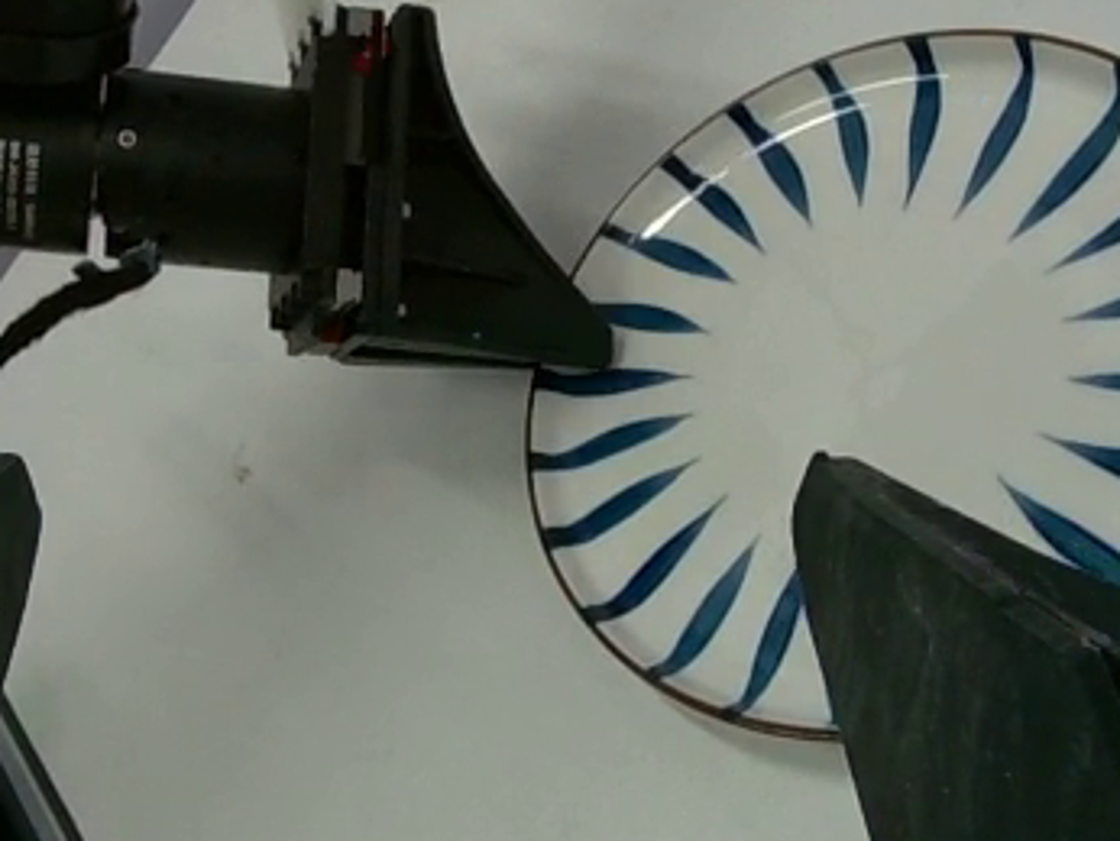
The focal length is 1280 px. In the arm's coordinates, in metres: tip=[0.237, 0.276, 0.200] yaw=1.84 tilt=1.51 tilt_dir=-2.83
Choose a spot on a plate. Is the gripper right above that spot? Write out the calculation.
Plate: pixel (975, 263)
Spot straight below the gripper: (981, 830)
Gap right in the picture ≈ 0.036 m
Gap up in the picture ≈ 0.136 m
Picture right, in the arm's axes = (cos(yaw), sin(yaw)) = (cos(1.84), sin(1.84)) = (-0.266, 0.964)
Picture up, in the arm's axes = (-sin(yaw), cos(yaw)) = (-0.964, -0.266)
Move = gap right · picture right + gap up · picture up = 0.036 · (-0.266, 0.964) + 0.136 · (-0.964, -0.266) = (-0.141, -0.001) m
New position = tip + move = (0.237, 0.276) + (-0.141, -0.001) = (0.096, 0.275) m
Distance to move = √((-0.141)² + (-0.001)²) = 0.141 m
Lined up (within 0.02 m)? 0.141 ≥ 0.02, so no
